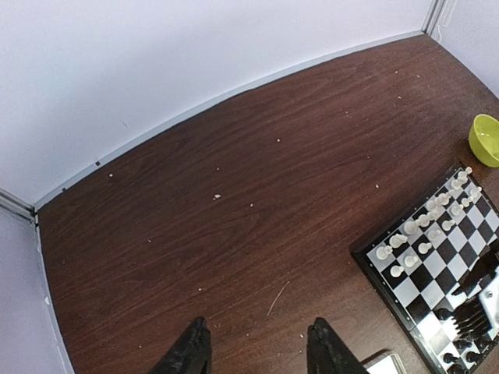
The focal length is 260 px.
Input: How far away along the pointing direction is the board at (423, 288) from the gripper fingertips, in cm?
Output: It's 16.1 cm.
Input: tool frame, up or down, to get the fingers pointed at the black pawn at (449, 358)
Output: Move the gripper down.
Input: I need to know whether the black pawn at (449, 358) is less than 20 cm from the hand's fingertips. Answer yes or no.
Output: no
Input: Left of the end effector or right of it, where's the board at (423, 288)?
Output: That's right.
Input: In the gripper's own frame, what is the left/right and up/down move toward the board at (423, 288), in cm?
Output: It's 23.2 cm to the right and 15.9 cm down.
